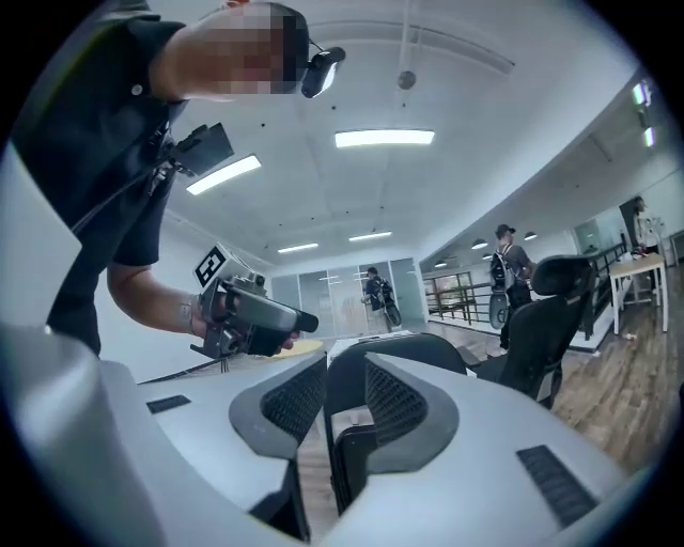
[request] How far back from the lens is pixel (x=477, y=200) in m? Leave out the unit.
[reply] 2.22
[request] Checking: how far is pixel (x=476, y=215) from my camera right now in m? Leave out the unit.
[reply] 2.32
